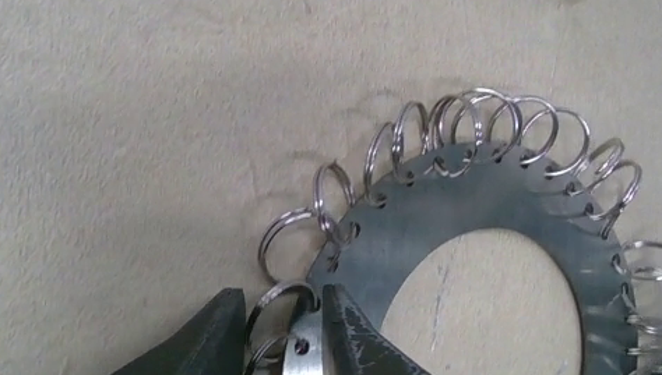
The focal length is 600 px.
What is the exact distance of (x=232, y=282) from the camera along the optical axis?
0.15 meters

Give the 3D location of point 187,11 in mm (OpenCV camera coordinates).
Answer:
(-35, -43, 147)

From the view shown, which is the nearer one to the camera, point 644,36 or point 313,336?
point 313,336

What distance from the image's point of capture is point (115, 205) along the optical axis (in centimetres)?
13.8

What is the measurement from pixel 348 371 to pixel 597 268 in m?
0.15

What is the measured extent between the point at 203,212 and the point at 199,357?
5.9 centimetres

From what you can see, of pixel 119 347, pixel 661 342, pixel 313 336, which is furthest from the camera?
pixel 661 342

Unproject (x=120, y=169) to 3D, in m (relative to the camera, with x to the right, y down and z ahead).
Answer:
(-0.049, -0.004, 0.139)

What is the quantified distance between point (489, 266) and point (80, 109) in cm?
12.7

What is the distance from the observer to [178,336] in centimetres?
10.5

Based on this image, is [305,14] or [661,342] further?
[661,342]

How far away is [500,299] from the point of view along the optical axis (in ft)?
0.62

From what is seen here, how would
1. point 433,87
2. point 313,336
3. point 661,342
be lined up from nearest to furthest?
point 313,336
point 433,87
point 661,342

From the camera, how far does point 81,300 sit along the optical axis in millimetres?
134

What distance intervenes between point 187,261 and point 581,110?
0.471ft

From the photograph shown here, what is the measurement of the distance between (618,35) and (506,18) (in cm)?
5.3

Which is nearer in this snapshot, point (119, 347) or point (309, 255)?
point (119, 347)

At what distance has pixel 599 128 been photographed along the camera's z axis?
8.38 inches

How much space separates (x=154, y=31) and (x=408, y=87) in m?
0.07

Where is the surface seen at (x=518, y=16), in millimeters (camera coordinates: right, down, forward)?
(61, -55, 196)

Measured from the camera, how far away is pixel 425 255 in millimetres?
177

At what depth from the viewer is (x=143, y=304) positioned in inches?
5.53

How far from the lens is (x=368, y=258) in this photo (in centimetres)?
16.8
